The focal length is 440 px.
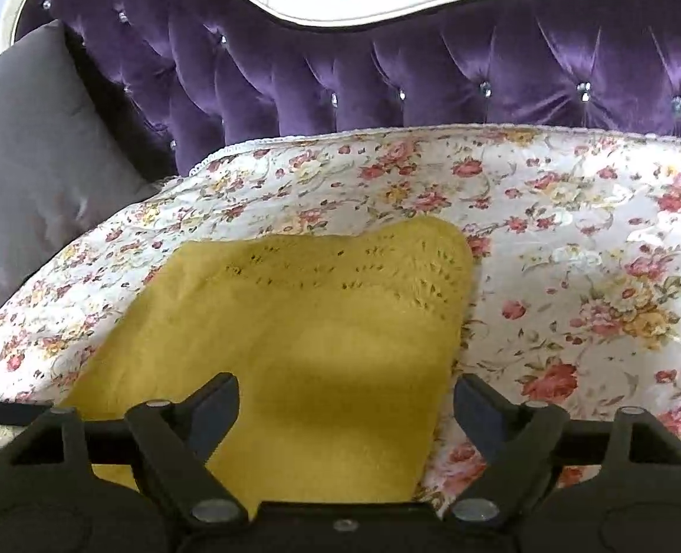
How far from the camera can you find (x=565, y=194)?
0.28 meters

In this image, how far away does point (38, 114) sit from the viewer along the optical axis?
47.2 centimetres

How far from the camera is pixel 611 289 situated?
200 millimetres

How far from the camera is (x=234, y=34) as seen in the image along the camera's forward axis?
51.4cm

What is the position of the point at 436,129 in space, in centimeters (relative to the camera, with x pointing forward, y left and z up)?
(39.5, -9.1, 13.9)

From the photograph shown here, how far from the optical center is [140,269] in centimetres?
39.4

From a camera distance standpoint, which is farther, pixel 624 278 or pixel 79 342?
pixel 79 342

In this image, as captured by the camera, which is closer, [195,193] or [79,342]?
[79,342]

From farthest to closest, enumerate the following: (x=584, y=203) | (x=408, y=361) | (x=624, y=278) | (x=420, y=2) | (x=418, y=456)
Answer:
(x=420, y=2) → (x=584, y=203) → (x=624, y=278) → (x=408, y=361) → (x=418, y=456)

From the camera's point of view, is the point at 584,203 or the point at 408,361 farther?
the point at 584,203

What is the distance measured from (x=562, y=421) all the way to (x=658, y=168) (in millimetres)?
272

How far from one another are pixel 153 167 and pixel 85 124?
139 mm

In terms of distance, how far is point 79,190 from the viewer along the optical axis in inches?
20.01

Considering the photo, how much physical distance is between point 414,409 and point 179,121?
597 mm

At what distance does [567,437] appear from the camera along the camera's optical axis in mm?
79

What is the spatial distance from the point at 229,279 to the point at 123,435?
0.18m

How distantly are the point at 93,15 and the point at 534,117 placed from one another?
64.8 centimetres

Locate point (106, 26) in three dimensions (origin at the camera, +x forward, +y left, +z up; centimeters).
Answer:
(53.1, 36.5, 38.8)

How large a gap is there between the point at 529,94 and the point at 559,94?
0.092ft

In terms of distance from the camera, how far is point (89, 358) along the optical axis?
0.967 feet

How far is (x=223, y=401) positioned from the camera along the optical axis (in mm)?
116

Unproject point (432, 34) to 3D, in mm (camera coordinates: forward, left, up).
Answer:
(376, -89, 236)

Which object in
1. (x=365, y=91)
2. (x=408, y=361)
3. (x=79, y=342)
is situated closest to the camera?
(x=408, y=361)
